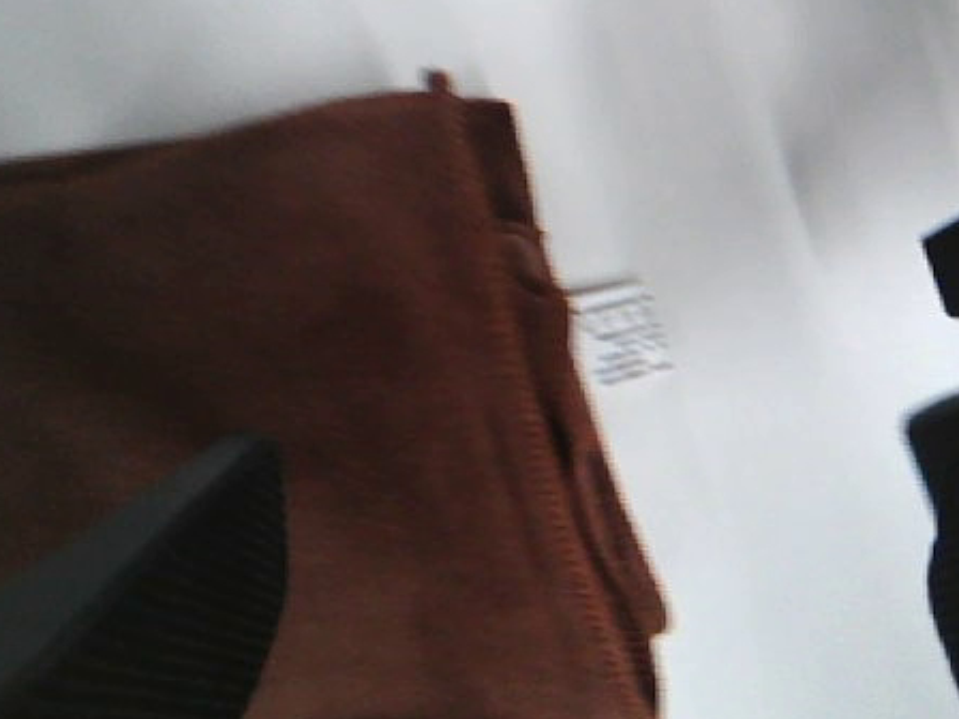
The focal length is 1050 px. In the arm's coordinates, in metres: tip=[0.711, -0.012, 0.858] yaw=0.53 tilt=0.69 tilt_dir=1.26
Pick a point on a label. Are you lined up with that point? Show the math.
Label: at (617, 330)
Spot straight below the gripper: (290, 421)
Gap right in the picture ≈ 0.082 m
Gap up in the picture ≈ 0.020 m
Picture right, in the arm's axes = (cos(yaw), sin(yaw)) = (cos(0.53), sin(0.53)) = (0.863, 0.506)
Picture up, in the arm's axes = (-sin(yaw), cos(yaw)) = (-0.506, 0.863)
Move = gap right · picture right + gap up · picture up = 0.082 · (0.863, 0.506) + 0.020 · (-0.506, 0.863) = (0.061, 0.059) m
Target = tip + move = (0.711, -0.012) + (0.061, 0.059) = (0.772, 0.047) m
Length of the move = √(0.061² + 0.059²) = 0.085 m
Lined up (within 0.02 m)? 0.085 ≥ 0.02, so no
